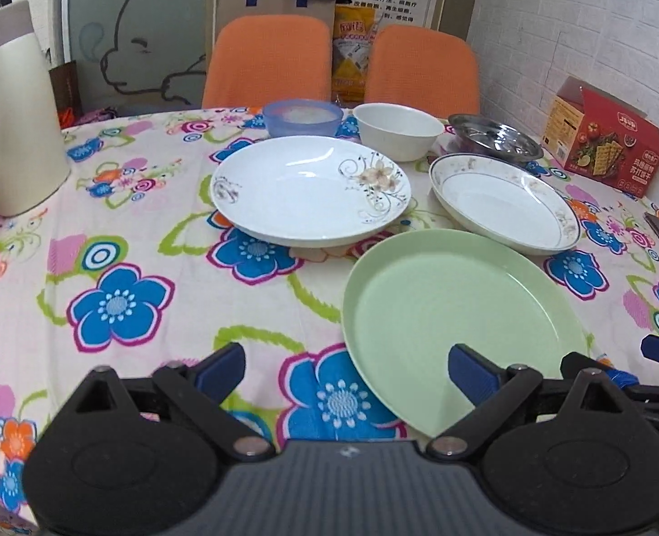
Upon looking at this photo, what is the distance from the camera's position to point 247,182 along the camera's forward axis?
31.9 centimetres

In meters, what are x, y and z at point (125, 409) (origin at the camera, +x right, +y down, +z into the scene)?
(-0.052, 0.035, 0.068)

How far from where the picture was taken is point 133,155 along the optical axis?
1.248ft

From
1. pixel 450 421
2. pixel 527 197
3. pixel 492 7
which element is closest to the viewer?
pixel 450 421

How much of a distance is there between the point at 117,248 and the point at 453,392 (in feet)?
0.944

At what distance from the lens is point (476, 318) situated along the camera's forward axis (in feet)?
0.756

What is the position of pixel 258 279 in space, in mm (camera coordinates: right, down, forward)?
(-52, 9, 244)

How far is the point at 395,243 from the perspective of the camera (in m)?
0.257

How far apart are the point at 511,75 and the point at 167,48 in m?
1.411

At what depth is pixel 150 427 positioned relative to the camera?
0.060 m

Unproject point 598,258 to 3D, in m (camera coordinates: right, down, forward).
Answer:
(0.306, -0.010, 0.296)

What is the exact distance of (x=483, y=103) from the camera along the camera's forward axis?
1.101 meters

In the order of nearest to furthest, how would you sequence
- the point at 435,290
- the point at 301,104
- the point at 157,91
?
1. the point at 435,290
2. the point at 301,104
3. the point at 157,91

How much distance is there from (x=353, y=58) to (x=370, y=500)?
4.466 ft

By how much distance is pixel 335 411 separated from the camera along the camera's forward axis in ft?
0.583

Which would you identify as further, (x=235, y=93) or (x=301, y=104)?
(x=235, y=93)

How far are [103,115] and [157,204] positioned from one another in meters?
1.363

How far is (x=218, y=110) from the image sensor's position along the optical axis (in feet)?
1.651

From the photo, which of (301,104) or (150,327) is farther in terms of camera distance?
(301,104)

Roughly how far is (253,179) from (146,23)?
142.4cm

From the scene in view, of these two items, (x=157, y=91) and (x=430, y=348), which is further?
(x=157, y=91)

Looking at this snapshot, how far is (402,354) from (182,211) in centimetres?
23.3

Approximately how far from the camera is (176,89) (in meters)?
1.290
